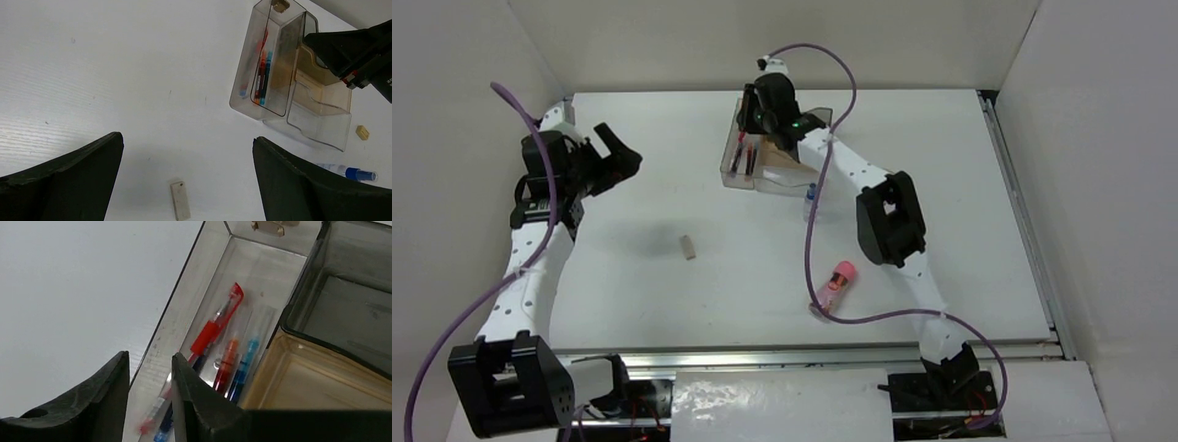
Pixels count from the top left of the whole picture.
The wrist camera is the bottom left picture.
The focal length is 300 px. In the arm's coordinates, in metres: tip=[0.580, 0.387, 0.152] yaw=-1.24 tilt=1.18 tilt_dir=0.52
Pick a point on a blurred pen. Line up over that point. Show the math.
Blurred pen: at (149, 420)
Where the gripper would land: (213, 377)
Error right in the picture ≈ -0.062 m
Error up in the picture ≈ -0.036 m
Picture right, in the arm's axes = (cos(yaw), sin(yaw)) = (cos(-1.24), sin(-1.24)) = (0.325, -0.946)
Picture up, in the arm's axes = (-sin(yaw), cos(yaw)) = (0.946, 0.325)
Move = error right × picture right + error up × picture up = -0.062 × (0.325, -0.946) + (-0.036) × (0.946, 0.325) = (-0.054, 0.047) m
Goal = tip + move = (0.580, 0.387) + (-0.054, 0.047) = (0.526, 0.434) m
Distance to move = √((-0.054)² + 0.047²) = 0.072 m
Lined up already (within 0.02 m)? 0.072 ≥ 0.02, so no
